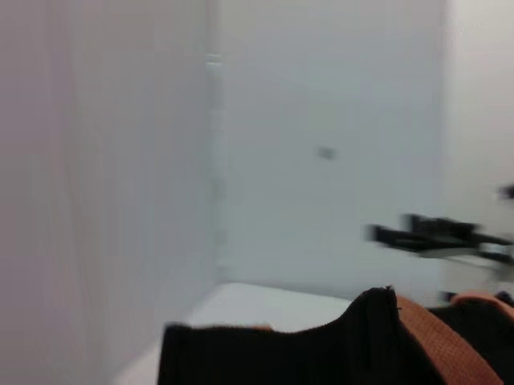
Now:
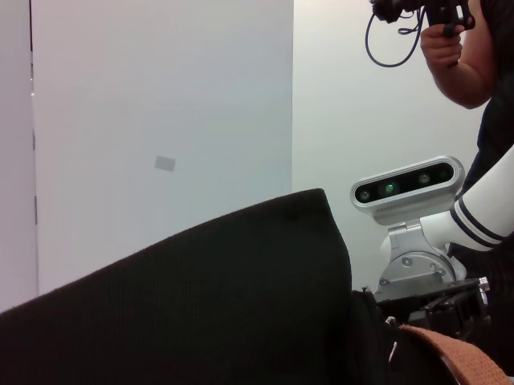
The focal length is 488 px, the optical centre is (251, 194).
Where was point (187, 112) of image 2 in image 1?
[376, 114]
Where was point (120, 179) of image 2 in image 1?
[314, 170]
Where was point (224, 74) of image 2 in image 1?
[413, 79]
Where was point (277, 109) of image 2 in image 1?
[463, 112]
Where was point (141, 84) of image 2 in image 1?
[337, 90]
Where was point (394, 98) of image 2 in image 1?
out of view
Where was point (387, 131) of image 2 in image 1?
out of view
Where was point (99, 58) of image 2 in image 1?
[303, 67]
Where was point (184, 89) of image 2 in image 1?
[374, 94]
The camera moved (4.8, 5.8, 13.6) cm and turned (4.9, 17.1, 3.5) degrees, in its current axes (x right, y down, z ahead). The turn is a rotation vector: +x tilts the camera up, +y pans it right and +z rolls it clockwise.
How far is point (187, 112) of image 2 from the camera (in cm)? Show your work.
Same point in image 1: (376, 114)
Lens distortion: small
With the camera's turn undone = (376, 114) rotated by (-4.9, -17.1, -3.5) degrees = (224, 156)
Parallax in y = 156 - 112 = 44 px
Pixels from centre = 156 - 194 = -38 px
Depth = (focal length · move down - pixels from centre · move ahead) / parallax = (488 · 5.8 - (-38) · 13.6) / 44 = (2830.4 - (-516.8)) / 44 = 3347.2 / 44 = 76.1 cm
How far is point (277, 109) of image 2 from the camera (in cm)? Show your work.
Same point in image 1: (463, 112)
Lens distortion: small
With the camera's turn undone = (463, 112) rotated by (-4.9, -17.1, -3.5) degrees = (301, 152)
Parallax in y = 152 - 109 = 43 px
Pixels from centre = 152 - 194 = -42 px
Depth = (focal length · move down - pixels from centre · move ahead) / parallax = (488 · 5.8 - (-42) · 13.6) / 43 = (2830.4 - (-571.2)) / 43 = 3401.6 / 43 = 79.1 cm
